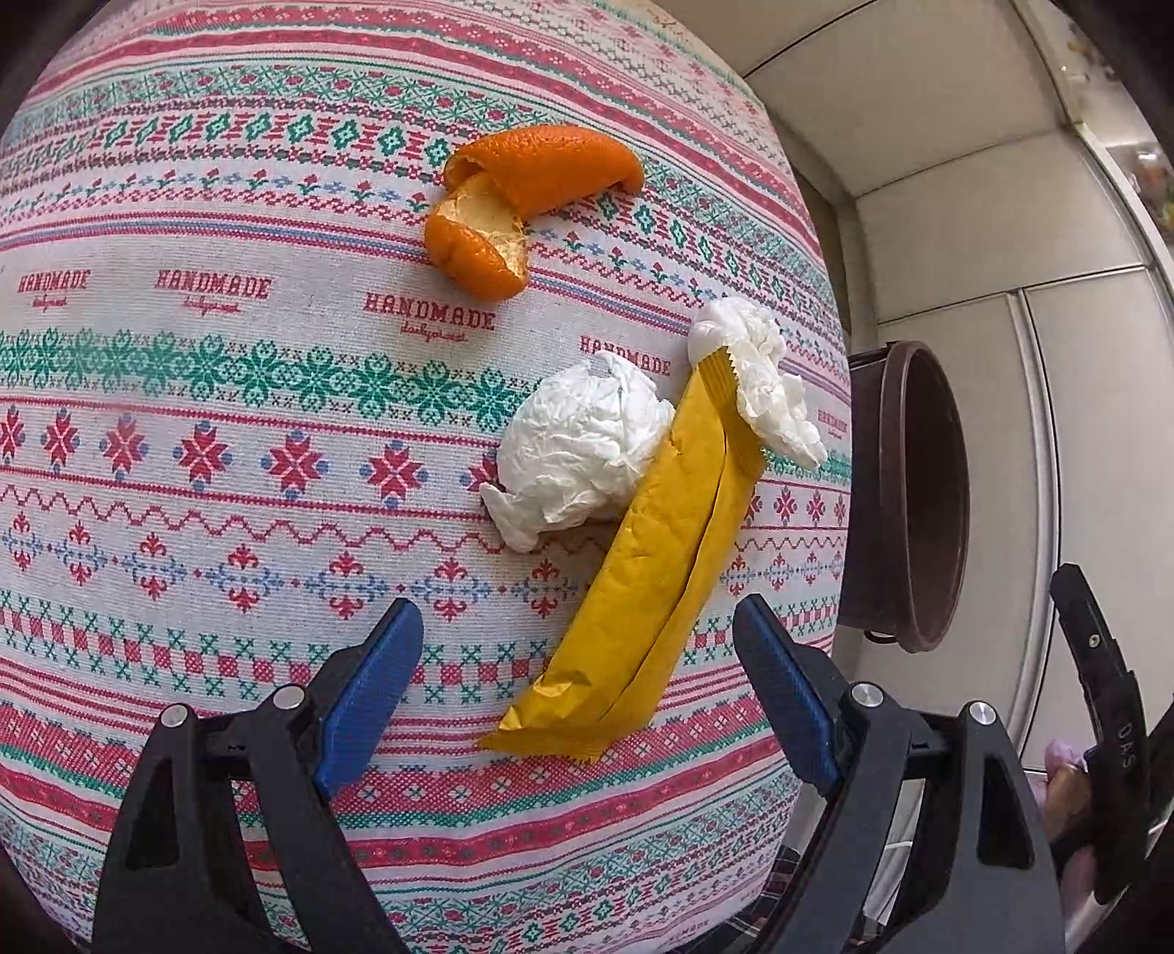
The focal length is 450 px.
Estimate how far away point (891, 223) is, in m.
0.68
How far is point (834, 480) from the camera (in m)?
0.23
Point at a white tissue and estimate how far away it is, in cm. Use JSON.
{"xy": [580, 442], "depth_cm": 11.8}
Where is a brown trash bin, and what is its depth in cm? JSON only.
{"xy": [902, 472], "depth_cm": 22.7}
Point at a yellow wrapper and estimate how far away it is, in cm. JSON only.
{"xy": [601, 687], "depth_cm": 11.1}
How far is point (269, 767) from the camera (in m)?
0.05
